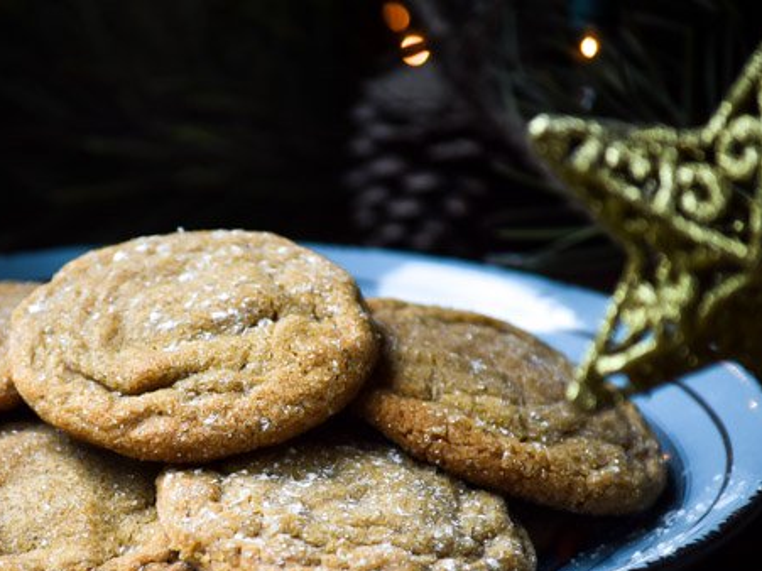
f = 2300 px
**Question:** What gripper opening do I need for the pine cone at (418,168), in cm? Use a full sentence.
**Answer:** The breadth of the pine cone at (418,168) is about 5.5 cm.

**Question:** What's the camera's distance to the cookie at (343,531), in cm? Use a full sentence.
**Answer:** The z-distance from the camera to the cookie at (343,531) is 47.0 cm.

